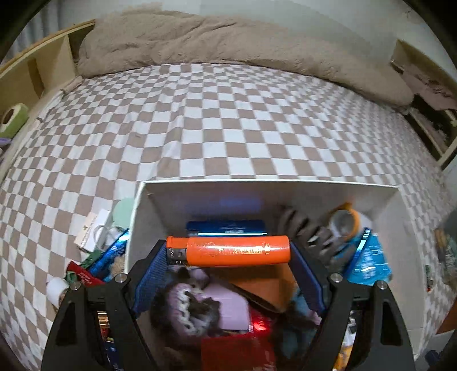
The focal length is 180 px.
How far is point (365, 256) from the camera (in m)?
0.148
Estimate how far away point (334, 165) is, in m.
0.317
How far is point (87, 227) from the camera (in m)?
0.185
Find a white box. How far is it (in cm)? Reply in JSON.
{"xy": [286, 191], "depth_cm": 14.8}
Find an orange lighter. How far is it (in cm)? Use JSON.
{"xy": [237, 251], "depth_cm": 10.6}
